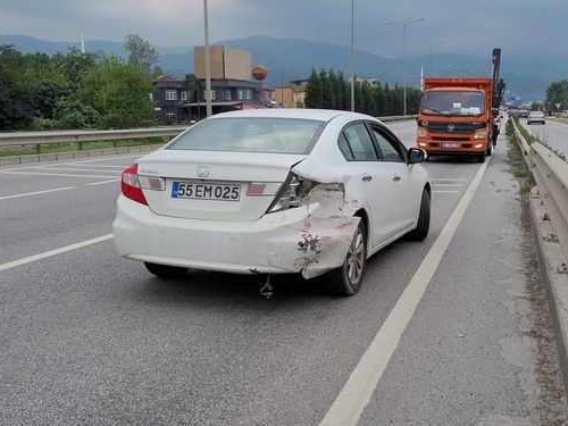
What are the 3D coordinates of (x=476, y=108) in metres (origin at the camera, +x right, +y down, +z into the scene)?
(5.79, -3.14, 20.94)

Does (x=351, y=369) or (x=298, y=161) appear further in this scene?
(x=298, y=161)

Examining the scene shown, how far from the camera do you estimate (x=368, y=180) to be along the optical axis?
616cm

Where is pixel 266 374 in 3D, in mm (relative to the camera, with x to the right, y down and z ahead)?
(-102, 942, 4117)

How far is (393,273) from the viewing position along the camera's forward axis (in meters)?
6.71

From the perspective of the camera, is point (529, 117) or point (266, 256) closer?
point (266, 256)

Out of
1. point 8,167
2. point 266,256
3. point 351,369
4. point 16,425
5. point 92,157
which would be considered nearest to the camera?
point 16,425

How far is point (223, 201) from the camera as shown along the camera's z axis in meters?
5.25

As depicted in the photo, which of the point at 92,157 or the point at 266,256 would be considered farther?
the point at 92,157

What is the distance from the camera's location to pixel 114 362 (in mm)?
4291

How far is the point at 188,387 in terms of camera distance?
3.92m

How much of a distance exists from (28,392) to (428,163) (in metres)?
18.7

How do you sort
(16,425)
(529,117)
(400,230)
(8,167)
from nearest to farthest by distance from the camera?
(16,425) → (400,230) → (8,167) → (529,117)

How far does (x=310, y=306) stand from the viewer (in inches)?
218

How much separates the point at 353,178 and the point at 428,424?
269cm

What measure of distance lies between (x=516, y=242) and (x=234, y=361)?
16.4 ft

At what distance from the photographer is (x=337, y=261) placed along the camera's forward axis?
17.7 ft

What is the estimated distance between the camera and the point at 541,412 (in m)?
3.53

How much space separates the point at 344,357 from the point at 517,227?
5.67 m

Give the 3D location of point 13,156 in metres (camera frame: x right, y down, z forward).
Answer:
(-8.08, -1.70, 21.34)

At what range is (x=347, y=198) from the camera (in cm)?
558

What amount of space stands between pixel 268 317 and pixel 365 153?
2.07 m

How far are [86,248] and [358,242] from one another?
131 inches
